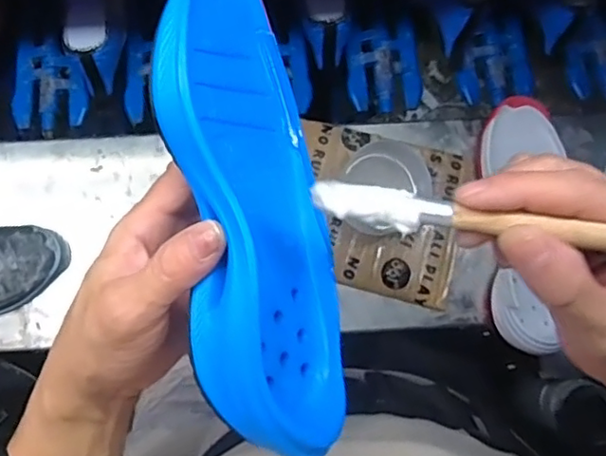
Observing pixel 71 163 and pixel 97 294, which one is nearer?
pixel 97 294

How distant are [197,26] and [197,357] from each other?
0.153m

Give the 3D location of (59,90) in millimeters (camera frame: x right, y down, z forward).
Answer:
(-307, -172, 711)

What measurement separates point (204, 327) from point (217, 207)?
5.4 cm

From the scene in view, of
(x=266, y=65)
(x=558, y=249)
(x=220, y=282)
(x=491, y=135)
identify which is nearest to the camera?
(x=558, y=249)

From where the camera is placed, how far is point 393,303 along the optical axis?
2.330 feet

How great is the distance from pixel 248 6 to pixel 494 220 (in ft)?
0.539

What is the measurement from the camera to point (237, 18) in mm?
303

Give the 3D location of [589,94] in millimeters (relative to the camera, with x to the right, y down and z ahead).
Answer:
(379, -181, 820)

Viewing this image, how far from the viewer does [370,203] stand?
269mm

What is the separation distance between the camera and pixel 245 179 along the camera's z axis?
295 mm

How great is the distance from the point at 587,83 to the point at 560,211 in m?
0.658

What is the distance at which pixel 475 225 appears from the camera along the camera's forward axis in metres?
0.260

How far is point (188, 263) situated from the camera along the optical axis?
27.0cm

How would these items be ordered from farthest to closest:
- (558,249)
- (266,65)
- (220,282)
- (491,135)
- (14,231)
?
(491,135), (14,231), (266,65), (220,282), (558,249)

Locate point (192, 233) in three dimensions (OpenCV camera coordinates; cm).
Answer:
(-5.1, 0.2, 27.2)

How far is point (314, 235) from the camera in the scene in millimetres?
320

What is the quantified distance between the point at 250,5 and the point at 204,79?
2.28 inches

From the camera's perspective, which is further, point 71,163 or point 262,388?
point 71,163

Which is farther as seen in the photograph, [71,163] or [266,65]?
[71,163]

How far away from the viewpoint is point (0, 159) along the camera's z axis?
680 millimetres

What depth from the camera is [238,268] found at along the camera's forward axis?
0.883ft
